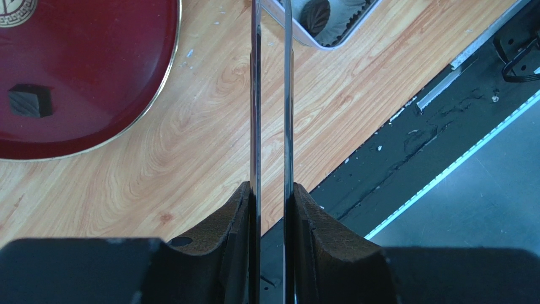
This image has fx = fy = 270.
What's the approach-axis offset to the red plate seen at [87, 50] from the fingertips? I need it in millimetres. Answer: For the fingertips to be even with the red plate seen at [87, 50], the arm must advance 149 millimetres.
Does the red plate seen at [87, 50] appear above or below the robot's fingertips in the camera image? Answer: The red plate seen at [87, 50] appears above the robot's fingertips in the camera image.
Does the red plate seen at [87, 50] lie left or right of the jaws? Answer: Relative to my fingers, the red plate seen at [87, 50] is on my left.
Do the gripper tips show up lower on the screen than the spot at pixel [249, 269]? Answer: No.
